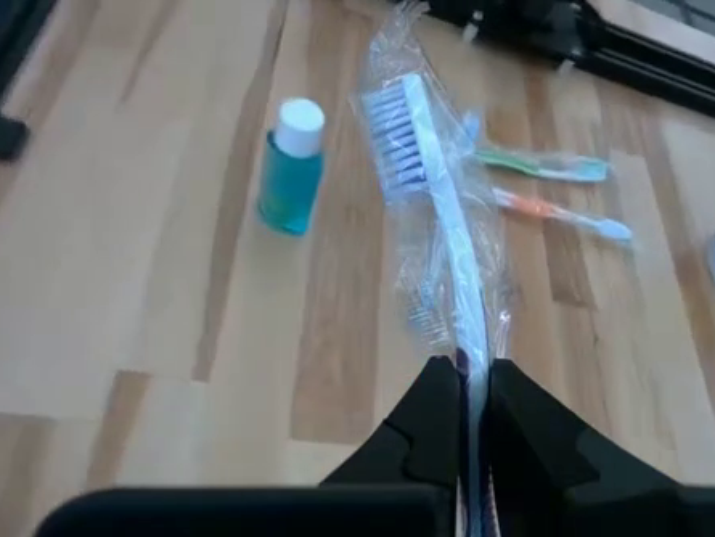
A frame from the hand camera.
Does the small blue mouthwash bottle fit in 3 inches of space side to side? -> Yes.
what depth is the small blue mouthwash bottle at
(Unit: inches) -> Roughly 10.8 inches from the viewpoint.
